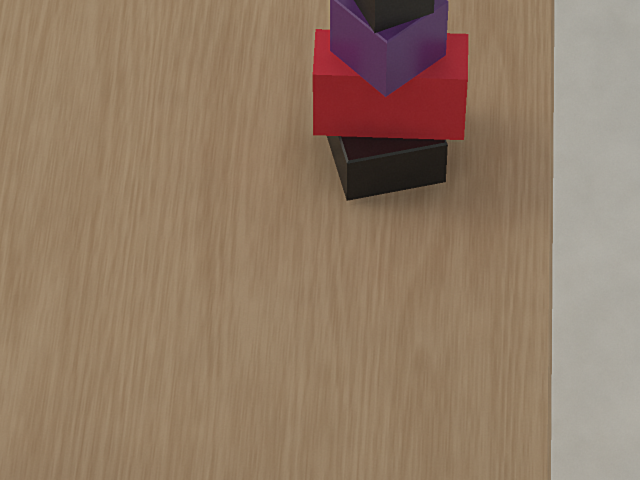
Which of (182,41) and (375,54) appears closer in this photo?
(375,54)

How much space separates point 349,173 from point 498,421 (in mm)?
165

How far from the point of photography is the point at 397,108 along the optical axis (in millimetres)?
1372

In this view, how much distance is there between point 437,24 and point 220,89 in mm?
174

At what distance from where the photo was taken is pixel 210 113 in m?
1.448

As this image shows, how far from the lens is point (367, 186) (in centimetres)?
140.2

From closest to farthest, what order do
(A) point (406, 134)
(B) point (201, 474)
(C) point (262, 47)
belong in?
(B) point (201, 474), (A) point (406, 134), (C) point (262, 47)

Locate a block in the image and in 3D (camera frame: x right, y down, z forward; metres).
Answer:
(397, 112), at (0.041, -0.068, 1.374)

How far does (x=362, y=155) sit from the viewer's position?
1.384 meters

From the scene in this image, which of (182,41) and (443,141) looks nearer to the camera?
(443,141)

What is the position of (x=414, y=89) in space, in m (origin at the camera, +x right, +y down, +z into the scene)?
(0.050, -0.080, 1.359)

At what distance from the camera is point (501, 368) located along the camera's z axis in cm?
134.1

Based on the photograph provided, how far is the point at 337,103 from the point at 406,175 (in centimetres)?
6.2

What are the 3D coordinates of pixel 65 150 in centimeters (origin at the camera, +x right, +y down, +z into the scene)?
(-14.2, -5.0, 143.2)

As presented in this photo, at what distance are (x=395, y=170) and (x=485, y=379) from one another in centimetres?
13.3

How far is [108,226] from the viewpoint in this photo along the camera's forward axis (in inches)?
55.08

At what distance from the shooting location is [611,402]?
2.237 metres

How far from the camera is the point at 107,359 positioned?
134.6 cm
